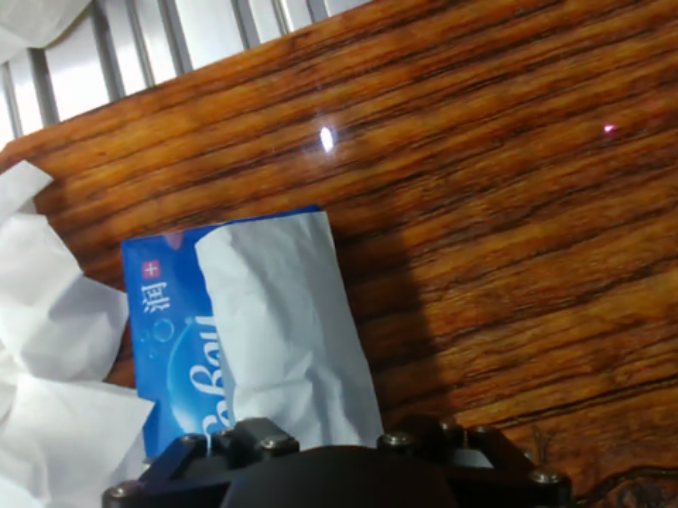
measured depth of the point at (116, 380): 13.1 inches
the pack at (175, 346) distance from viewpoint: 11.1 inches
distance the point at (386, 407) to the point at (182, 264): 4.8 inches
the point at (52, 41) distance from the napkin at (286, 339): 9.3 inches
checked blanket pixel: No checked blanket in this image
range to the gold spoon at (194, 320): Not found
